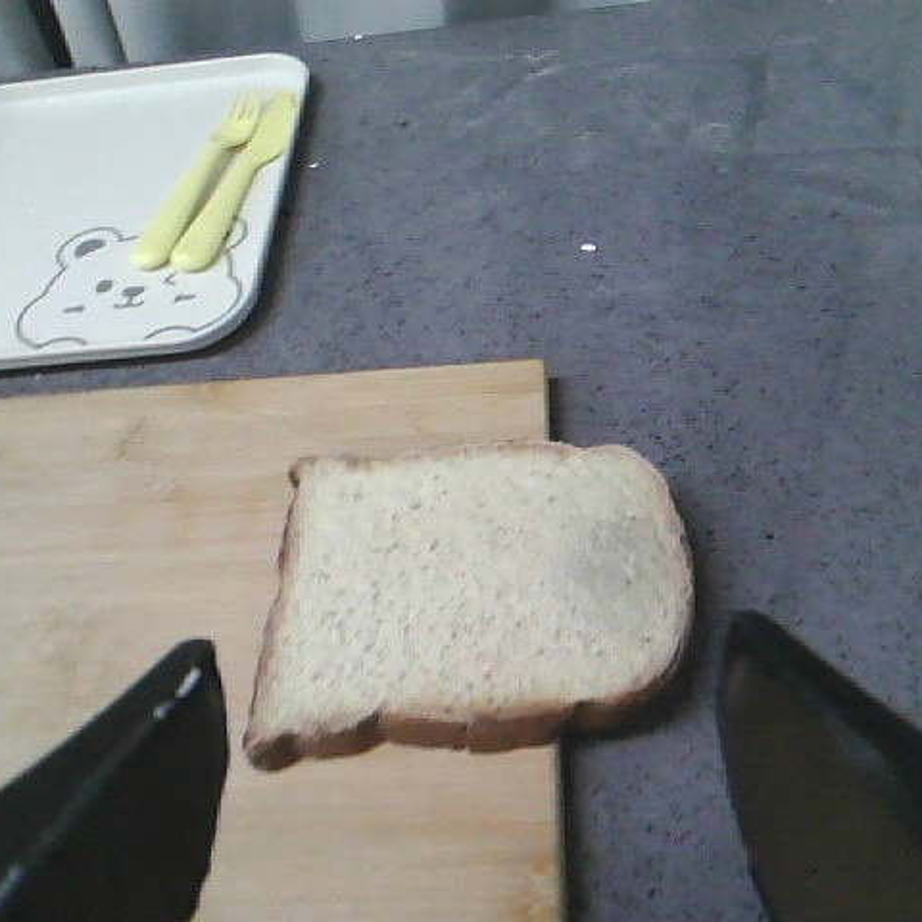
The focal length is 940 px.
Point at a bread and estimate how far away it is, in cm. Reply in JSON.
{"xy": [481, 596], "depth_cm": 30.5}
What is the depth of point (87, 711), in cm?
31.6
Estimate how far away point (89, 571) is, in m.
0.353
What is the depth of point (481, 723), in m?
0.280
